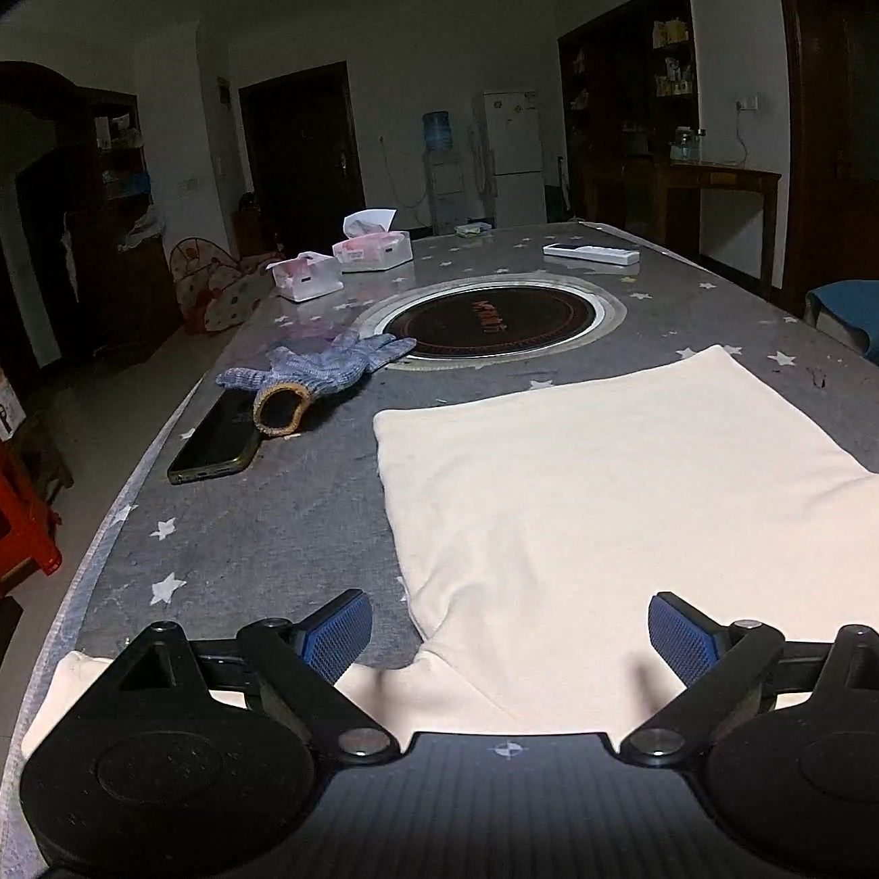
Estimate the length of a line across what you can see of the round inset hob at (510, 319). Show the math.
Real size ≈ 23.6 cm
Endpoints: (385, 330), (595, 312)
Size in pixels = √((595 - 385)² + (330 - 312)²) = 211 px
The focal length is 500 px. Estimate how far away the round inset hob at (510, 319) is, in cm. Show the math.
Depth = focal length · real size / size in pixels = 500 · 23.6 / 211 = 55.9 cm
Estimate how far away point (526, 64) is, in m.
3.634
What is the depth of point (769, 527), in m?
0.232
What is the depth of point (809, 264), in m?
2.017
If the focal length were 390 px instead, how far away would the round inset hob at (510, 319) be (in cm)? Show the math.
Depth = focal length · real size / size in pixels = 390 · 23.6 / 211 = 43.6 cm
